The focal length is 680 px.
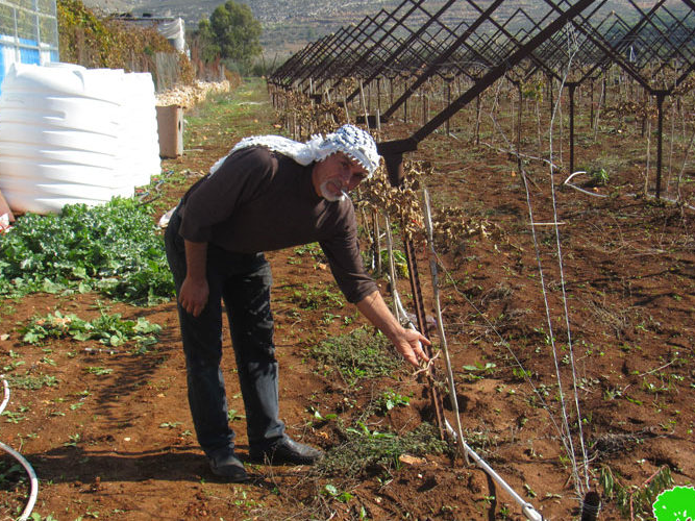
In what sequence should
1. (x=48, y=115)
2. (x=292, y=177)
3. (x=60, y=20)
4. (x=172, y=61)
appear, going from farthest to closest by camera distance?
(x=172, y=61)
(x=60, y=20)
(x=48, y=115)
(x=292, y=177)

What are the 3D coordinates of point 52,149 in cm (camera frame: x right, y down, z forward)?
(-281, -106, 652)

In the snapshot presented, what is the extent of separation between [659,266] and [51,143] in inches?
215

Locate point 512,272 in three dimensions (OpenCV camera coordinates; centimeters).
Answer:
(124, 9, 515)

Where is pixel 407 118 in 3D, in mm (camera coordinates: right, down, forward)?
(1511, -3557, 17055)

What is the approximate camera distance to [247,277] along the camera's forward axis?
2.64m

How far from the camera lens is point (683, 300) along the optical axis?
175 inches

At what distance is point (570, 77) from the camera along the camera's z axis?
12088 mm

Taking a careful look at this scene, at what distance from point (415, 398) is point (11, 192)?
5.00m

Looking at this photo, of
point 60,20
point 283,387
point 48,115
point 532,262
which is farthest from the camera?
point 60,20

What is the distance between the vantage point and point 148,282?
4918 millimetres

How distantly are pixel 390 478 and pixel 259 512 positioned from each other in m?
0.53

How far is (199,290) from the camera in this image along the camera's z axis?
2.43m

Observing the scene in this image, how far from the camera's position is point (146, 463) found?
109 inches

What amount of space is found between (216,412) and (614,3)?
83310mm

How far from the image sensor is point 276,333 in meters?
4.21

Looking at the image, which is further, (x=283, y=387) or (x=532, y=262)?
(x=532, y=262)

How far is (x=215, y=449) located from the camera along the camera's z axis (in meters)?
2.60

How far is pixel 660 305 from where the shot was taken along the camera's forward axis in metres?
4.38

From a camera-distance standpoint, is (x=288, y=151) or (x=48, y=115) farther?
(x=48, y=115)

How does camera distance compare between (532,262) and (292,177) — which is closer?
(292,177)

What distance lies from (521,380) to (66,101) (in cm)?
514

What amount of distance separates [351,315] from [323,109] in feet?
7.16
